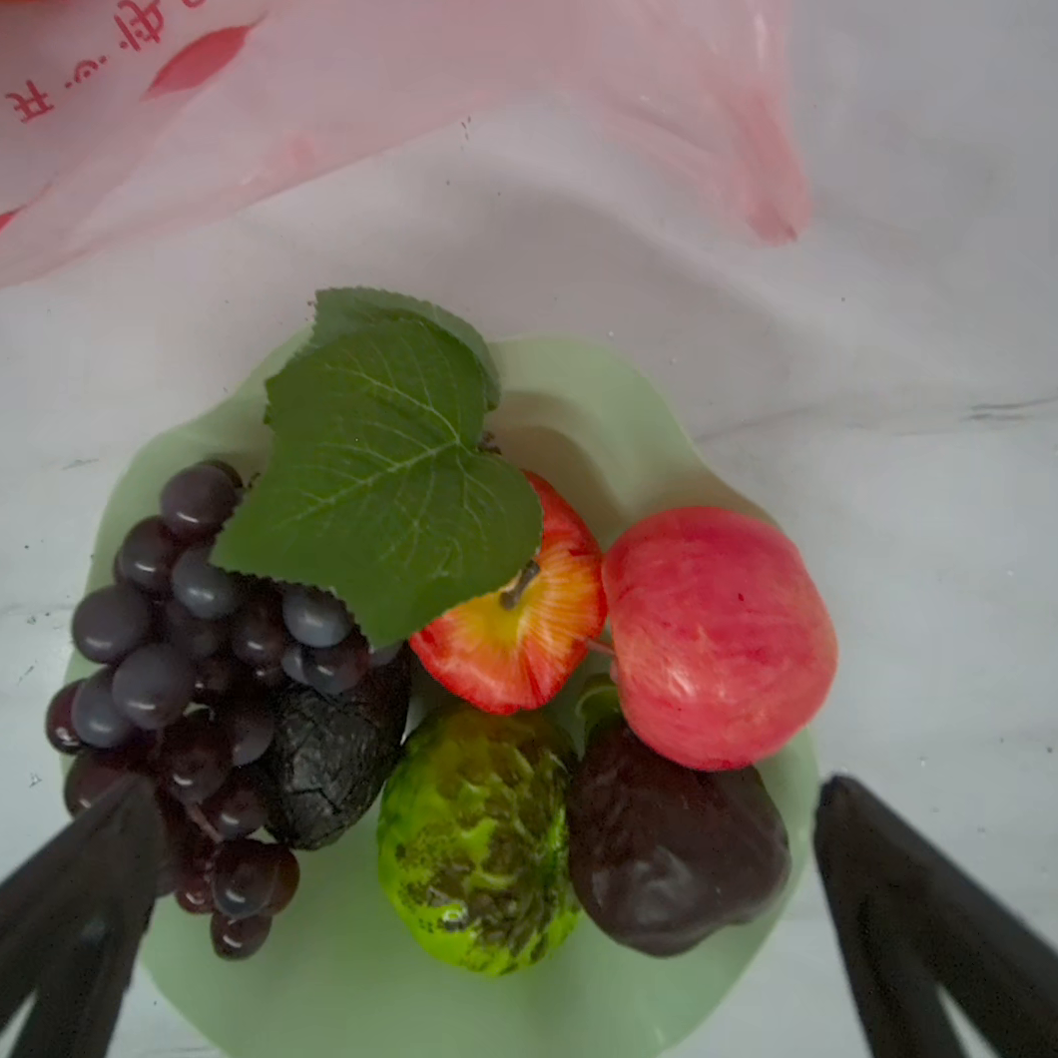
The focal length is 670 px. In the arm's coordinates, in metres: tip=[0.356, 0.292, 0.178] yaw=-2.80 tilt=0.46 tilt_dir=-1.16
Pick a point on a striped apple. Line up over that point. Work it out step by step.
Striped apple: at (512, 633)
Spot straight below the gripper: (485, 621)
Gap right in the picture: about 0.008 m
Gap up in the picture: about -0.003 m
Picture right, in the arm's axes = (cos(yaw), sin(yaw)) = (cos(-2.80), sin(-2.80)) = (-0.942, -0.335)
Picture up, in the arm's axes = (-sin(yaw), cos(yaw)) = (0.335, -0.942)
Move = gap right * picture right + gap up * picture up = 0.008 * (-0.942, -0.335) + (-0.003) * (0.335, -0.942) = (-0.009, 0.000) m
Goal = tip + move = (0.356, 0.292) + (-0.009, 0.000) = (0.347, 0.292) m
Length of the move = sqrt((-0.009)^2 + 0.000^2) = 0.009 m
Lined up before the move (within 0.02 m)? 0.009 < 0.02, so yes
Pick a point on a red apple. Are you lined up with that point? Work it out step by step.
Red apple: at (719, 638)
Spot straight below the gripper: (485, 621)
Gap right in the picture: about 0.053 m
Gap up in the picture: about 0.008 m (measured parallel to the ground, though from here the point appears below the landing spot)
Picture right, in the arm's axes = (cos(yaw), sin(yaw)) = (cos(-2.80), sin(-2.80)) = (-0.942, -0.335)
Picture up, in the arm's axes = (-sin(yaw), cos(yaw)) = (0.335, -0.942)
Move = gap right * picture right + gap up * picture up = 0.053 * (-0.942, -0.335) + 0.008 * (0.335, -0.942) = (-0.047, -0.025) m
Goal = tip + move = (0.356, 0.292) + (-0.047, -0.025) = (0.309, 0.267) m
Length of the move = sqrt((-0.047)^2 + (-0.025)^2) = 0.053 m
Lined up (within 0.02 m)? 0.053 >= 0.02, so no
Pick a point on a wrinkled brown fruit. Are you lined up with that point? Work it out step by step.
Wrinkled brown fruit: at (674, 852)
Spot straight below the gripper: (485, 621)
Gap right in the picture: about 0.047 m
Gap up in the picture: about -0.047 m
Picture right, in the arm's axes = (cos(yaw), sin(yaw)) = (cos(-2.80), sin(-2.80)) = (-0.942, -0.335)
Picture up, in the arm's axes = (-sin(yaw), cos(yaw)) = (0.335, -0.942)
Move = gap right * picture right + gap up * picture up = 0.047 * (-0.942, -0.335) + (-0.047) * (0.335, -0.942) = (-0.060, 0.029) m
Goal = tip + move = (0.356, 0.292) + (-0.060, 0.029) = (0.296, 0.321) m
Length of the move = sqrt((-0.060)^2 + 0.029^2) = 0.067 m
Lined up (within 0.02 m)? 0.067 >= 0.02, so no
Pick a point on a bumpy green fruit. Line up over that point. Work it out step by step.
Bumpy green fruit: at (477, 840)
Spot straight below the gripper: (485, 621)
Gap right in the picture: about -0.002 m
Gap up in the picture: about -0.058 m
Picture right, in the arm's axes = (cos(yaw), sin(yaw)) = (cos(-2.80), sin(-2.80)) = (-0.942, -0.335)
Picture up, in the arm's axes = (-sin(yaw), cos(yaw)) = (0.335, -0.942)
Move = gap right * picture right + gap up * picture up = -0.002 * (-0.942, -0.335) + (-0.058) * (0.335, -0.942) = (-0.018, 0.055) m
Goal = tip + move = (0.356, 0.292) + (-0.018, 0.055) = (0.338, 0.347) m
Length of the move = sqrt((-0.018)^2 + 0.055^2) = 0.058 m
Lined up before the move (within 0.02 m)? 0.058 >= 0.02, so no
